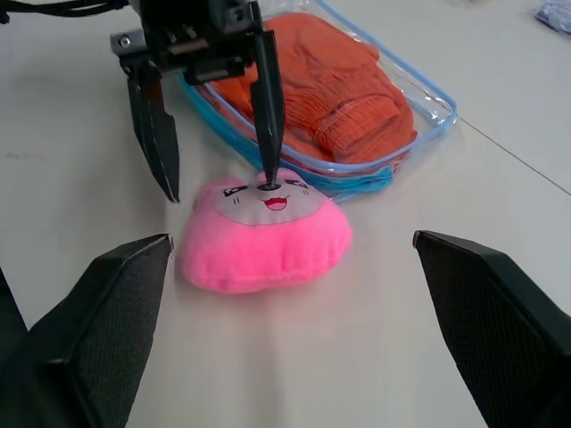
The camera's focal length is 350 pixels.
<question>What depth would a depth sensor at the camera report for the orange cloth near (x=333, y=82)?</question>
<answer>0.302 m</answer>
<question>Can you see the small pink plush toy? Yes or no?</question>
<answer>Yes</answer>
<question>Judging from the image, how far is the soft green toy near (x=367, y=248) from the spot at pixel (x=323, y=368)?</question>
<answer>I can't tell, because I don't see any soft green toy.</answer>
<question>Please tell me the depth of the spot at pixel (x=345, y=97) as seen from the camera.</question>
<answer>0.293 m</answer>
